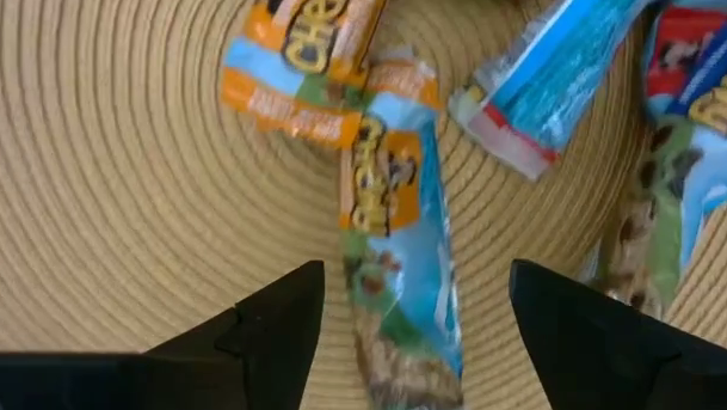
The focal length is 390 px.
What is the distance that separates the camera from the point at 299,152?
0.129 metres

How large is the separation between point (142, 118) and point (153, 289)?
0.188ft

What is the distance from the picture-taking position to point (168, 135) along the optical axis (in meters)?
0.126

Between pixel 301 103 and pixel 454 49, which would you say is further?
pixel 454 49

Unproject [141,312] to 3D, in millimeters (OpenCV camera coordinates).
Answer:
(-77, 37, 134)

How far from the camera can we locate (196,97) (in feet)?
0.409

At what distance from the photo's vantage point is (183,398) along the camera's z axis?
4.4 cm

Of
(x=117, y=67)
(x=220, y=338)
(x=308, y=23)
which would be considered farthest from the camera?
(x=117, y=67)

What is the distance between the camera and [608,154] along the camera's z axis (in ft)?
0.446

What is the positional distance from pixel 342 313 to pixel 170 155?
3.11 inches

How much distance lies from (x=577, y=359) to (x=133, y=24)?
0.489 feet

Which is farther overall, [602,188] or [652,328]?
[602,188]

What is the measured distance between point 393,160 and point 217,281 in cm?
7.5

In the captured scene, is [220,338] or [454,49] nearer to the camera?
[220,338]

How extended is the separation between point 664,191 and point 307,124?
104 mm

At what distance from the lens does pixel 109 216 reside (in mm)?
128

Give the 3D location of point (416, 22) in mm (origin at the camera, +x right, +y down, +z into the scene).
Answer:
(17, -59, 126)

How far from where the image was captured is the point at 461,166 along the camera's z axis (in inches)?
5.27

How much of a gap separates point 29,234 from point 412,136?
12.8cm

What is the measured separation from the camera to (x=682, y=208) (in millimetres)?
106

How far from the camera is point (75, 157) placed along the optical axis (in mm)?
125

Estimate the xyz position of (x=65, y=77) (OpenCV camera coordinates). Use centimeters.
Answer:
(-9.4, -4.0, 12.2)

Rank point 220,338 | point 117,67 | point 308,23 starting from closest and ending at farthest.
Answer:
point 220,338, point 308,23, point 117,67
